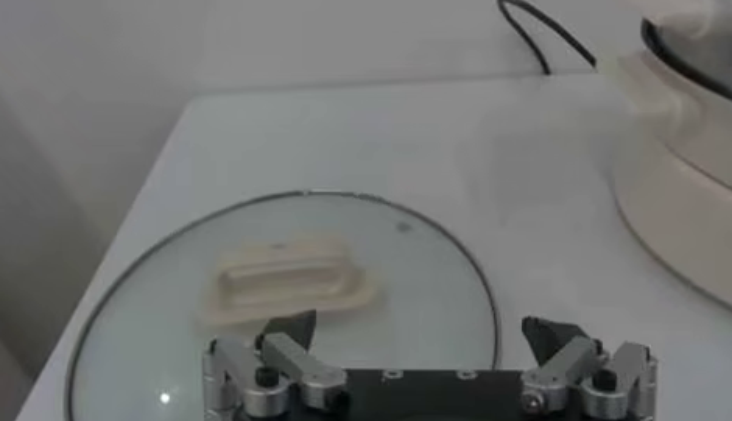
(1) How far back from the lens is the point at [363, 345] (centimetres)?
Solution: The depth is 34 cm.
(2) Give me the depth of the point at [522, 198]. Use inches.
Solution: Looks like 18 in.
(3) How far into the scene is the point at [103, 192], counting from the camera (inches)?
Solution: It's roughly 29 in from the lens.
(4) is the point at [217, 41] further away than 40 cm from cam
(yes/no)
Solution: Yes
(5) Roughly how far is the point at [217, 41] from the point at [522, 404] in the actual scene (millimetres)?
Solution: Approximately 573 mm.
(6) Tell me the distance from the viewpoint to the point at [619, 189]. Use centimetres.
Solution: Its depth is about 43 cm.
